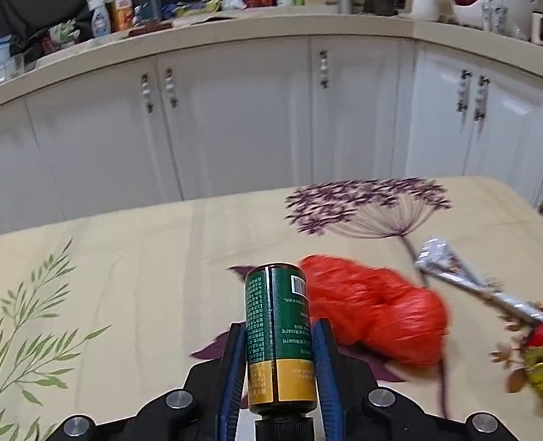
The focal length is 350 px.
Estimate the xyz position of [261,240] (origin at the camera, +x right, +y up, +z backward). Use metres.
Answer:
(-0.008, -0.017, -0.286)

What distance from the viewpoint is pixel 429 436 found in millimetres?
56

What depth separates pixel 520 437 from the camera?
122mm

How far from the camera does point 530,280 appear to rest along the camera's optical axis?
21.5 cm

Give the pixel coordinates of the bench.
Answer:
(107, 276)

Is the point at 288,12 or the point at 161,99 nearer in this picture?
the point at 161,99

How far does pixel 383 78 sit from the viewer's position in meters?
0.98

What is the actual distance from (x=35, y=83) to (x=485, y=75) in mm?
1214

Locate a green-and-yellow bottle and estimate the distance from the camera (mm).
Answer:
(277, 338), 105 mm

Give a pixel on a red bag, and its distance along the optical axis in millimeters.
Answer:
[378,315], 176 millimeters

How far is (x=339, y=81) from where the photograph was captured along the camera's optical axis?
3.199 ft

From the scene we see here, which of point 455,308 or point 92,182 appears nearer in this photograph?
point 455,308

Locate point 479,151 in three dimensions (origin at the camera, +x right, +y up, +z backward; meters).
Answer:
(0.533, 0.188, -0.758)

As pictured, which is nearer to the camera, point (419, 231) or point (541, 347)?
point (541, 347)

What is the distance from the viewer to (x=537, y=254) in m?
0.24

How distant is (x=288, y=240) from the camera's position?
28.3 centimetres

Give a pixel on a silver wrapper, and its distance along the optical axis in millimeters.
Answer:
[471,279], 213 millimeters

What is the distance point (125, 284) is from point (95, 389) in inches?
3.78

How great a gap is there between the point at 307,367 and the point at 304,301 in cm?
2.5

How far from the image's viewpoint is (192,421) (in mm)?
70

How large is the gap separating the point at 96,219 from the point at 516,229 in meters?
0.43
